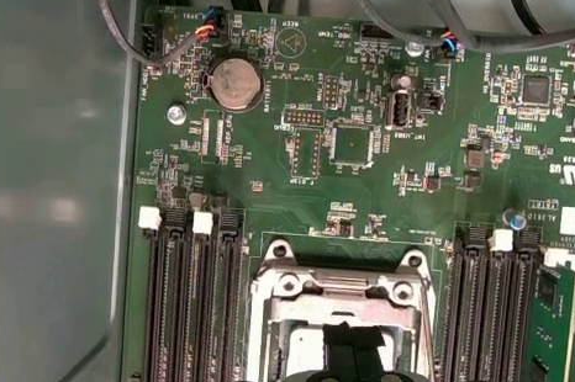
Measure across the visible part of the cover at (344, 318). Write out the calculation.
True span ≈ 7.5 cm
Edge pixels: (249, 315), (432, 321)
Apparent span = √((432 − 249)² + (321 − 315)²) = 183 px
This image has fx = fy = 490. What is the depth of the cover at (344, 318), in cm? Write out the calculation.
Depth = focal length × true span ÷ apparent span = 490 × 7.5 ÷ 183 = 20.1 cm
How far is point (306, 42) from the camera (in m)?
0.200
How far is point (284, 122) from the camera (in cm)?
20.1
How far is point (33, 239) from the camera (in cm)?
13.7
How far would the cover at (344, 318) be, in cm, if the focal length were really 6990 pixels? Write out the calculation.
Depth = focal length × true span ÷ apparent span = 6990 × 7.5 ÷ 183 = 286.5 cm
